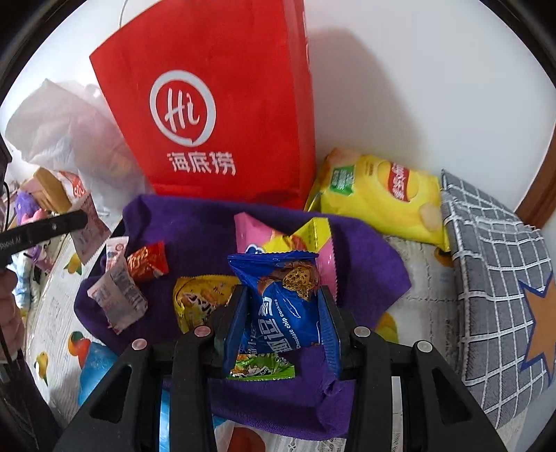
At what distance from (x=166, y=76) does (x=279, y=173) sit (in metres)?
0.147

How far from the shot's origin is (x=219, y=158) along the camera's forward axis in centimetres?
19.8

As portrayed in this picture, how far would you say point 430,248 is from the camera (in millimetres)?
220

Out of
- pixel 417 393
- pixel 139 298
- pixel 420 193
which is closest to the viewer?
pixel 417 393

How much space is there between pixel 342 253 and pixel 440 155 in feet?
0.753

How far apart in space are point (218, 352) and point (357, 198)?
20.5 cm

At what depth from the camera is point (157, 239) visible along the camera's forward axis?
26.4 cm

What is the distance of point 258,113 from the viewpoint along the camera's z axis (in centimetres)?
14.9

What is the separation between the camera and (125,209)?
0.853ft

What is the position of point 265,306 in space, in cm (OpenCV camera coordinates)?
(-0.8, 3.5, 10.3)

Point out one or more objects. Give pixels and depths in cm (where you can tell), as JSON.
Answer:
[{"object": "yellow crisp bag", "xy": [379, 194], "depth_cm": 22.3}, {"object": "grey checked cushion", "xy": [497, 278]}, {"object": "white packet", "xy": [118, 295], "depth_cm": 17.8}, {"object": "yellow packet", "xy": [198, 299], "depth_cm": 15.8}, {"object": "green packet", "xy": [261, 370], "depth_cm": 14.0}, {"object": "blue chocolate chip cookie packet", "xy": [288, 313], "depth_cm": 10.1}]

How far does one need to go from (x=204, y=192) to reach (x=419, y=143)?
30.5cm

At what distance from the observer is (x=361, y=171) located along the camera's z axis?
0.776ft

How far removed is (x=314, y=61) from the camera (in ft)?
0.644

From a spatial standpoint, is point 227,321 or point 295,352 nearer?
point 227,321

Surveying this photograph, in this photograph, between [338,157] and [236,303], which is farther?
[338,157]

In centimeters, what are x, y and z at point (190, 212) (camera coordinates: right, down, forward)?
(-12.1, -3.3, 26.4)

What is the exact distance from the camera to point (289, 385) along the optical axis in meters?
0.151
